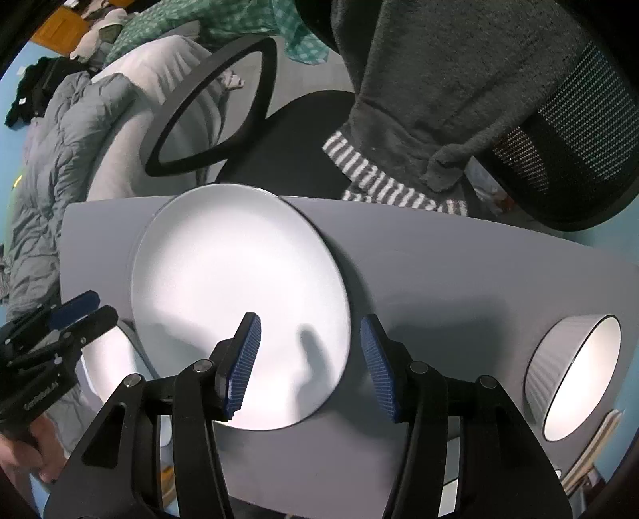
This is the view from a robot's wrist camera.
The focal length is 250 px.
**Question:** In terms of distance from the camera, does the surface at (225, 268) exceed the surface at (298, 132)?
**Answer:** No.

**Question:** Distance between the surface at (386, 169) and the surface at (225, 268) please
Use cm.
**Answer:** Roughly 28.0cm.

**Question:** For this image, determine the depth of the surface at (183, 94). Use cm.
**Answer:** Roughly 25.5cm.

